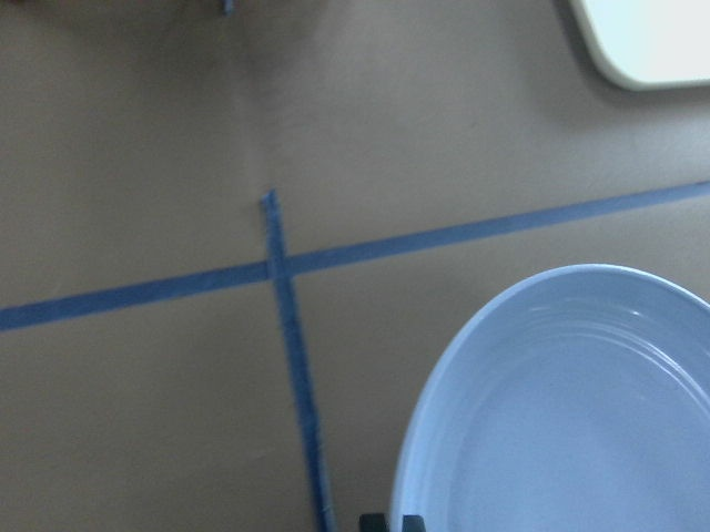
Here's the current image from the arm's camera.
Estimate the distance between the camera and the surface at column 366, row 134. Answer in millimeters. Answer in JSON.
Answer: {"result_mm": 289}
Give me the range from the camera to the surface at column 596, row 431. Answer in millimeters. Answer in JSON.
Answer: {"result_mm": 226}
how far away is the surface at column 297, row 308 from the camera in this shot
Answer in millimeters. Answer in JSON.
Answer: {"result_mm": 255}
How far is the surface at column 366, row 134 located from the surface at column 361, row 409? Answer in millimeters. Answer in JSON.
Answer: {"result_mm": 149}
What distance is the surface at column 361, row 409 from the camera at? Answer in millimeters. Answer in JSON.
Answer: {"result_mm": 252}
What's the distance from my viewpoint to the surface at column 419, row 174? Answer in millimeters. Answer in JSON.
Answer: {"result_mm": 292}
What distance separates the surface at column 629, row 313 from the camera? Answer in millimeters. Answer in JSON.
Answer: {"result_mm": 229}
